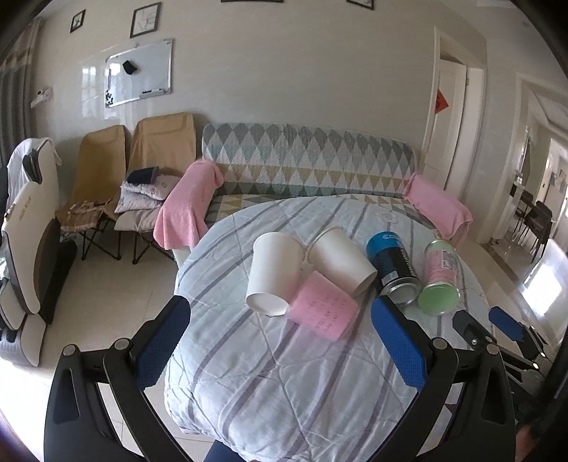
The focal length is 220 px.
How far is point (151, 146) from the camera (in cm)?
120.9
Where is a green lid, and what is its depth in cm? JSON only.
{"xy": [438, 299], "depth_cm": 23.4}
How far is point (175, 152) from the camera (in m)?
1.242
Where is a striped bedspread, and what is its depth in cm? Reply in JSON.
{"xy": [251, 381], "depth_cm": 17.9}
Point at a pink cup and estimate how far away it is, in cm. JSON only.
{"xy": [320, 307], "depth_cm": 20.9}
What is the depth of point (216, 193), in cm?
129.8
